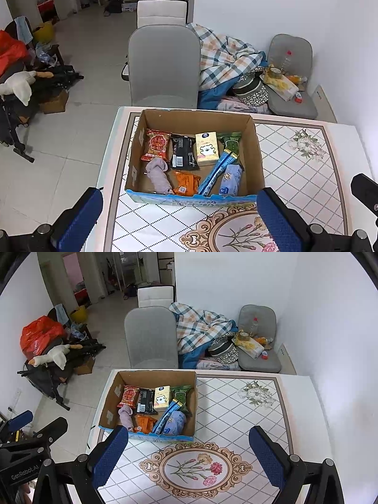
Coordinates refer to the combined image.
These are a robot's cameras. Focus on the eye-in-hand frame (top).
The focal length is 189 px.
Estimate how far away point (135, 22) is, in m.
2.662
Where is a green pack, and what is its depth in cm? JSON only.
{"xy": [231, 141], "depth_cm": 53.4}
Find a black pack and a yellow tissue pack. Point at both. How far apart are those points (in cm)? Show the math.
Black pack: at (182, 152), depth ≈ 55.3 cm
Yellow tissue pack: at (206, 148), depth ≈ 53.1 cm
Offset across the image ≈ 6.7 cm
Depth offset = 55.3 - 53.1 = 2.2 cm
Distance = sqrt(offset across the image^2 + depth offset^2) = sqrt(6.7^2 + 2.2^2) = 7.1 cm
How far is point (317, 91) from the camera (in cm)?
106.4
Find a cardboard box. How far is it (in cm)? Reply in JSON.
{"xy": [255, 152], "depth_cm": 47.9}
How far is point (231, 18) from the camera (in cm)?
103.2
